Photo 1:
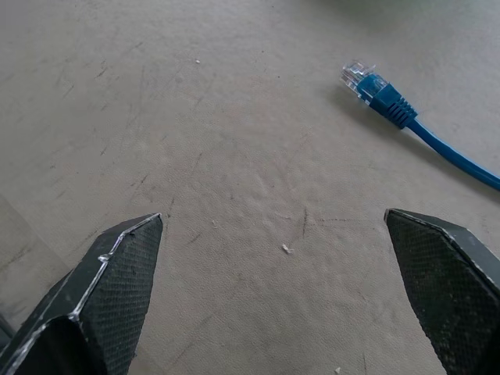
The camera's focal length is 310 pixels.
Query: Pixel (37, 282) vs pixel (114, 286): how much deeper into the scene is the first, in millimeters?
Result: 51
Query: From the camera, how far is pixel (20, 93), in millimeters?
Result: 153
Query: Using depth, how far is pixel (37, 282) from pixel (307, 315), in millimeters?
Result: 105
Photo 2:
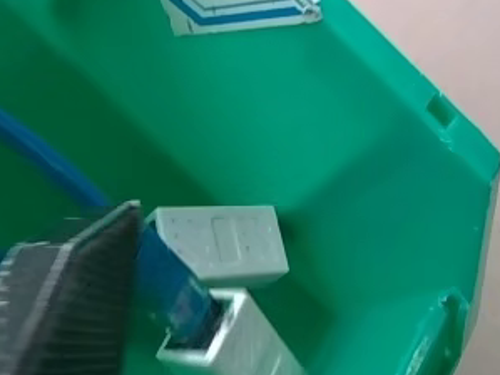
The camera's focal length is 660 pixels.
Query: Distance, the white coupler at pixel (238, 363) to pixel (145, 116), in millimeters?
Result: 79
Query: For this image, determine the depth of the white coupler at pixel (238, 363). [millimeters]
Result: 156
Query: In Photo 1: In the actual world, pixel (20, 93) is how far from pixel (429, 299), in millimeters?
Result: 192
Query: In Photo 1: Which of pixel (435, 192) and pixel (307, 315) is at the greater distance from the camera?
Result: pixel (435, 192)
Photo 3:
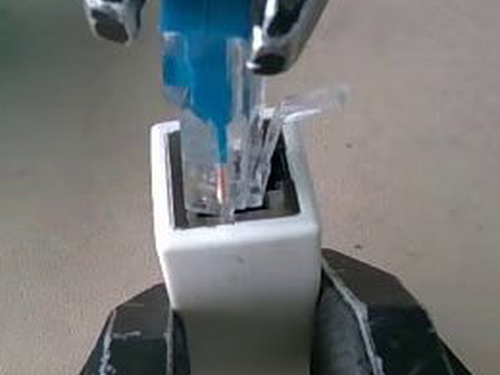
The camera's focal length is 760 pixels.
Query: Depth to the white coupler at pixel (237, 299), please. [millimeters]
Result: 86
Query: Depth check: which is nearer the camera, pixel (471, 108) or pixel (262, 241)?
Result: pixel (262, 241)
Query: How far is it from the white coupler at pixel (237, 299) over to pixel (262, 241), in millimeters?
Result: 9
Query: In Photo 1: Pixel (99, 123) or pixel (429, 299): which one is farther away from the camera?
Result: pixel (99, 123)
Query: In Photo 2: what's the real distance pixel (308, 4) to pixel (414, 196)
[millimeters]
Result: 53
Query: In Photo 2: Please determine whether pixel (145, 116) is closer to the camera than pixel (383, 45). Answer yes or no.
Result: no
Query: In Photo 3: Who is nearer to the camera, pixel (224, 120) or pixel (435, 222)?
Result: pixel (224, 120)
